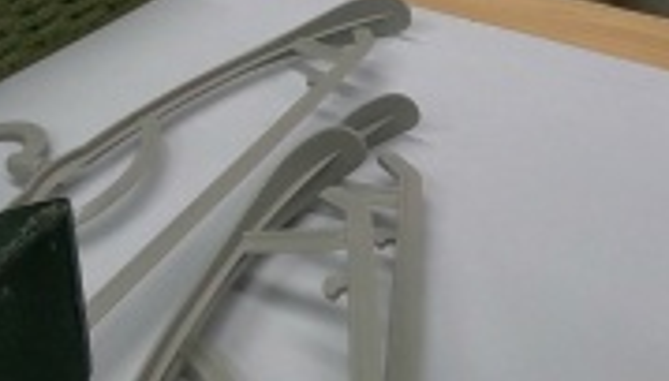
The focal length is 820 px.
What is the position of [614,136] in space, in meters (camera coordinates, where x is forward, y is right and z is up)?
(0.402, 0.143, 0.028)

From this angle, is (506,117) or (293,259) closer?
(293,259)

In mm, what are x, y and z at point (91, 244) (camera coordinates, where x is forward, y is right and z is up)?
(388, -112, -25)

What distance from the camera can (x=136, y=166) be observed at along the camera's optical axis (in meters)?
0.427

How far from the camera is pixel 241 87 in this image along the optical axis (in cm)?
48.1

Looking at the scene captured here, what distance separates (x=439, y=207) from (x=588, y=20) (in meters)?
0.228

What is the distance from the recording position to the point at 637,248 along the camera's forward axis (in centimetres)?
34.1

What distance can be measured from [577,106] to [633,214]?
0.091m

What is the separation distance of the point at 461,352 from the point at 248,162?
147 millimetres

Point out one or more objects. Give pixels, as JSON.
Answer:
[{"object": "hangers", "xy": [214, 199]}]

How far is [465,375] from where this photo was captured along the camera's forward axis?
0.302 m

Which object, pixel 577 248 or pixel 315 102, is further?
pixel 315 102

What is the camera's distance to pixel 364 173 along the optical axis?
1.323ft

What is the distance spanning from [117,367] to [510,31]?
0.309 metres

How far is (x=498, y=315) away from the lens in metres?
0.322

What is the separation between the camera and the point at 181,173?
0.423 m

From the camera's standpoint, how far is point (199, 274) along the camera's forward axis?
34.6 cm

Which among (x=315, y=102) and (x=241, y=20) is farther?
(x=241, y=20)
